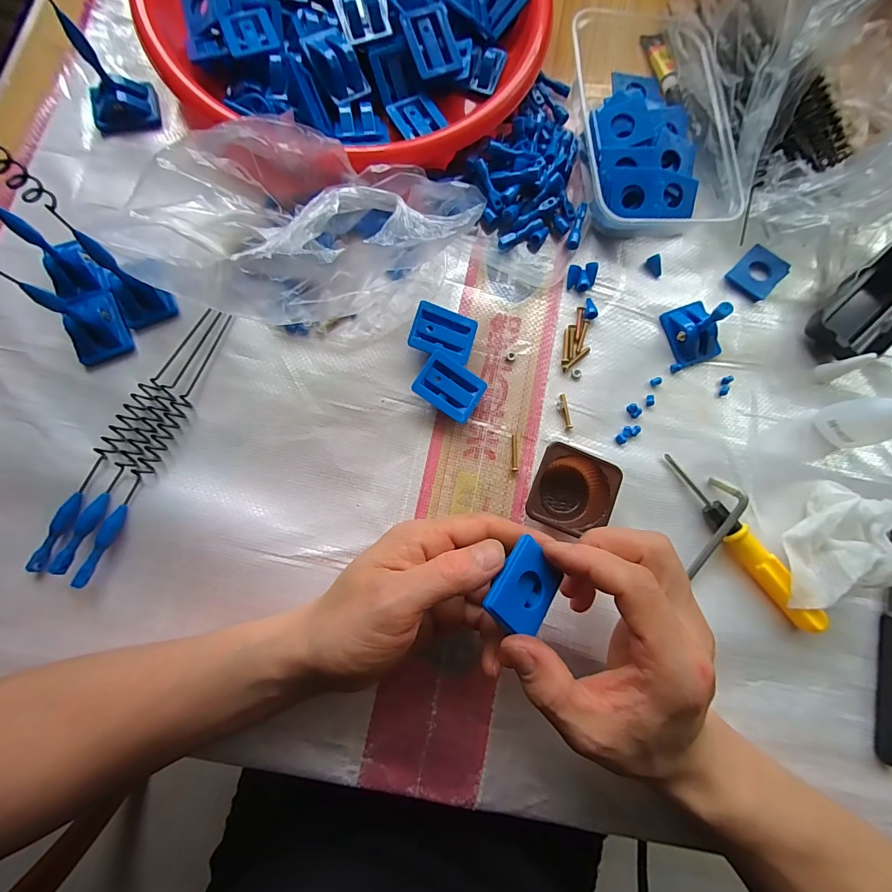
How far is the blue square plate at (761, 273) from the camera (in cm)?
31.6
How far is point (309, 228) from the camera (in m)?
0.227
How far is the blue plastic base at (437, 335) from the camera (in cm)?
28.9
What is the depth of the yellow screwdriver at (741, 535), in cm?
27.8
